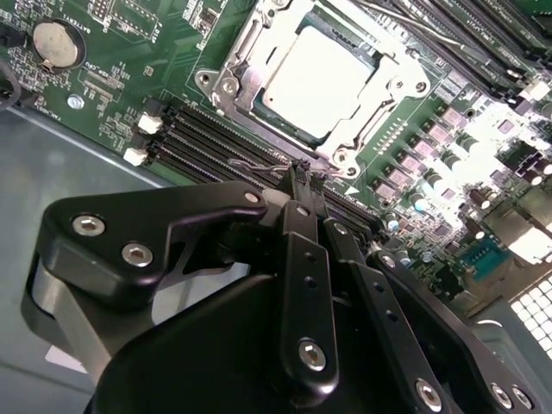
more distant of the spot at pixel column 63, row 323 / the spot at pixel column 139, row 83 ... The spot at pixel column 139, row 83
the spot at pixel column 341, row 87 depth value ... 166 millimetres
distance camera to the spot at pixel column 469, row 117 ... 180 millimetres
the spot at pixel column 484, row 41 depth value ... 159 millimetres
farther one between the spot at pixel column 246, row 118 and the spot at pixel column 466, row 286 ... The spot at pixel column 466, row 286
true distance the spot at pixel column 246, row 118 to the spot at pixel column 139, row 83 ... 57 millimetres
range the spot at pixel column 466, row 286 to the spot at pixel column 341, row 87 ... 152 millimetres
